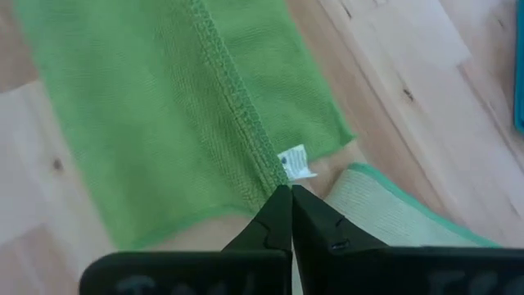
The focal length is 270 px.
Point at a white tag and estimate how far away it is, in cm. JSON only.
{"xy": [295, 162], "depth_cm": 17.1}
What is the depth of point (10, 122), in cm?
14.5
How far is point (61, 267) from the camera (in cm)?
14.0
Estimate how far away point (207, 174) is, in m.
0.16
